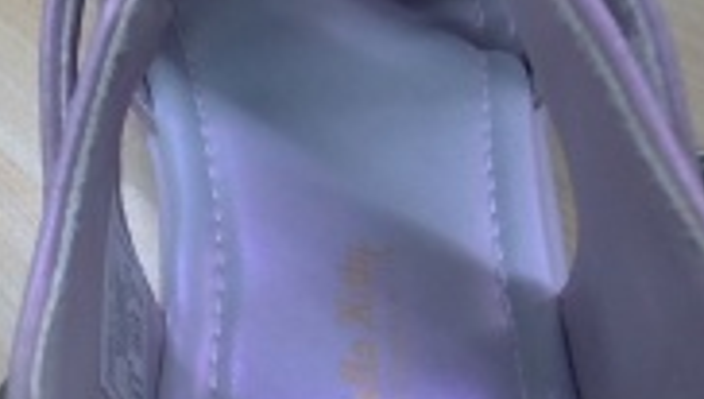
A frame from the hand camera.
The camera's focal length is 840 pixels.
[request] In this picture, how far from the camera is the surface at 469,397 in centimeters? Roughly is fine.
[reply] Approximately 9 cm
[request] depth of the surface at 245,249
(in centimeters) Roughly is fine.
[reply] Approximately 10 cm
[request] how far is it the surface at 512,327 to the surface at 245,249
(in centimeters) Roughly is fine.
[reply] Approximately 3 cm
